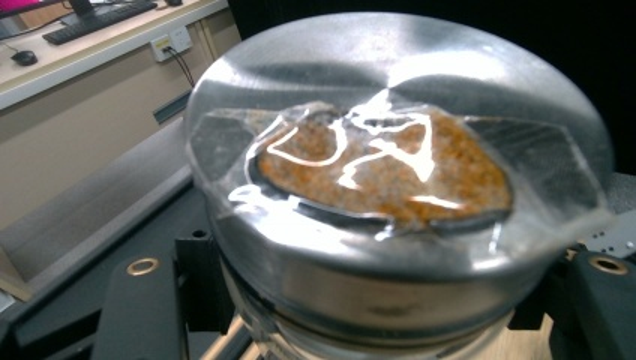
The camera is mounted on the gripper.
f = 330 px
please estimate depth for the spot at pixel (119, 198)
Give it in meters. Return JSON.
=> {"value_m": 1.634}
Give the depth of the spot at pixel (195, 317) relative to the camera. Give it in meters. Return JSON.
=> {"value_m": 0.081}
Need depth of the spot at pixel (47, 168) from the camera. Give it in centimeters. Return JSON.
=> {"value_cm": 116.5}
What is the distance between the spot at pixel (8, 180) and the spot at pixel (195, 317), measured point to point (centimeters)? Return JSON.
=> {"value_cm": 143.9}
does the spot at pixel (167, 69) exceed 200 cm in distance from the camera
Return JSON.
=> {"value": false}
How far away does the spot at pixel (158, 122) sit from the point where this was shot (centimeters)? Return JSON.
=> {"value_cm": 141.1}
